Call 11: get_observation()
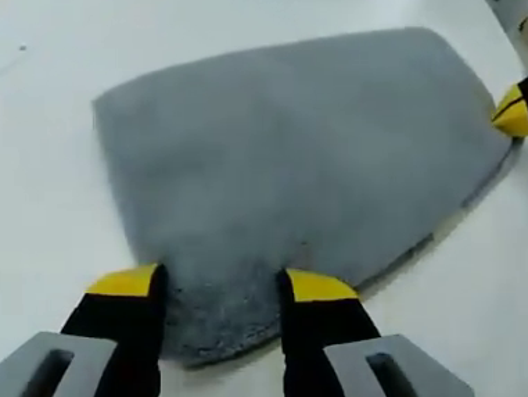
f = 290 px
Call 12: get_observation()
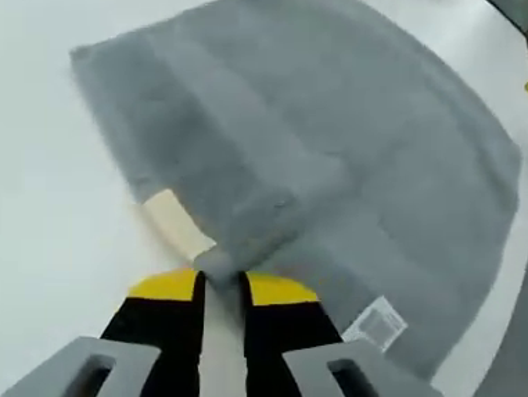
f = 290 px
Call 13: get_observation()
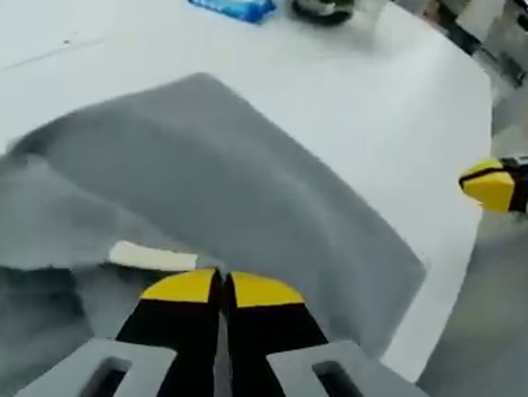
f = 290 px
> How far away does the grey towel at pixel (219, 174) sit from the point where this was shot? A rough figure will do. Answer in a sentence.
The z-distance from the camera to the grey towel at pixel (219, 174) is 27 cm.
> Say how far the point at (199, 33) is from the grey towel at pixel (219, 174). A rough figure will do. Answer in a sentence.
Measured in 3D, the distance from the point at (199, 33) to the grey towel at pixel (219, 174) is 29 cm.
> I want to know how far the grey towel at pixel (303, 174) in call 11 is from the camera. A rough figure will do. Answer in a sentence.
From where the picture was taken, the grey towel at pixel (303, 174) in call 11 is about 15 cm away.
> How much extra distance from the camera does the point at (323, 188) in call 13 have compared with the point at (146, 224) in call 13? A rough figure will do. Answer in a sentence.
Along the optical axis, the point at (323, 188) in call 13 is offset behind the point at (146, 224) in call 13 by 8 cm.
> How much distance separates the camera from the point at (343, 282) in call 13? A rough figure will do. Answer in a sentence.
The camera sees the point at (343, 282) in call 13 at a depth of 25 cm.
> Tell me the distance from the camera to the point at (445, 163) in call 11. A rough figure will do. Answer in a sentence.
Looking through the camera, the point at (445, 163) in call 11 is about 17 cm away.
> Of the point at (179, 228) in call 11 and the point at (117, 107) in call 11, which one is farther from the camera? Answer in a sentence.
For the point at (117, 107) in call 11 versus the point at (179, 228) in call 11, the deeper object is the point at (117, 107) in call 11.
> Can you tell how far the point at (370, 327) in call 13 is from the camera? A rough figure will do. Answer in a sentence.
The camera's distance to the point at (370, 327) in call 13 comes out to 23 cm.
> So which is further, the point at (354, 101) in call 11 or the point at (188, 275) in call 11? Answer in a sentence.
Between the point at (188, 275) in call 11 and the point at (354, 101) in call 11, the one that lies farther from the camera is the point at (354, 101) in call 11.
